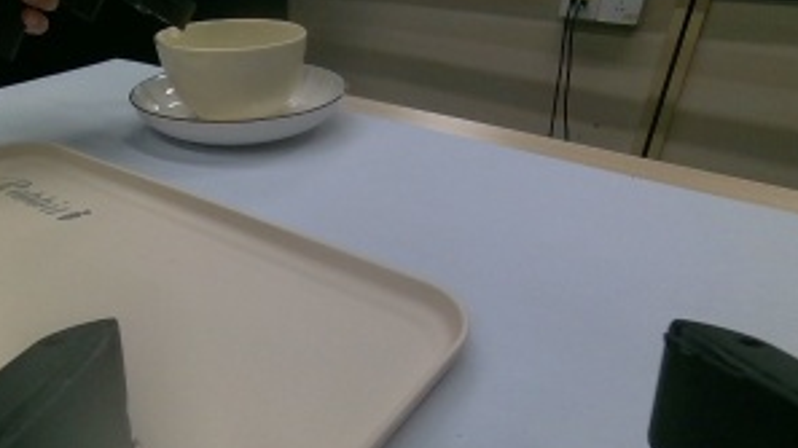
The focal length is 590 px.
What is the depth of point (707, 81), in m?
1.23
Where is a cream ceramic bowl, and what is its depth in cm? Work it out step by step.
Pixel: (229, 57)
Endpoints: (167, 69), (302, 69)
Size in the image = 302 - 167 = 135 px
Physical size: about 10.1 cm
Distance from the camera = focal length * physical size / size in the image = 590 * 10.1 / 135 = 44.1 cm
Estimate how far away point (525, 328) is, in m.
0.27
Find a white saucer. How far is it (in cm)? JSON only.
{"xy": [216, 132], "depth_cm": 41.9}
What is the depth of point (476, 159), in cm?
42.5
